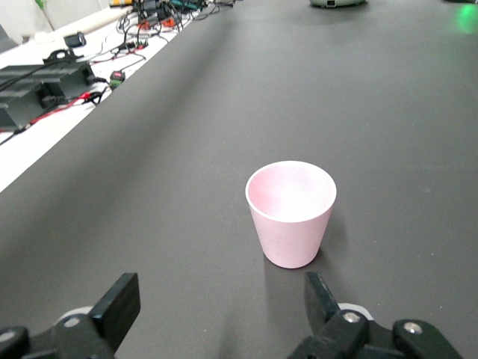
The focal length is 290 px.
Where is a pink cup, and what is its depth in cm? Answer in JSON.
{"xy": [291, 194], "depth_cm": 29.1}
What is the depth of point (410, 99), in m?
0.50
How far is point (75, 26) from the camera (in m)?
1.35
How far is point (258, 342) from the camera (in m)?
0.23
